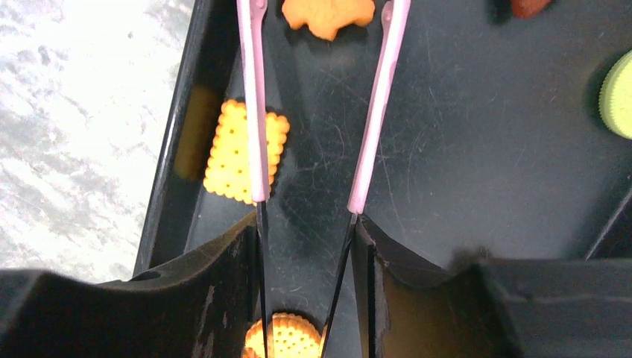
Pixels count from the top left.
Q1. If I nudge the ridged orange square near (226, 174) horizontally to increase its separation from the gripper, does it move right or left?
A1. left

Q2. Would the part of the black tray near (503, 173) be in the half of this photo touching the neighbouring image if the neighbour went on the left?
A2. no

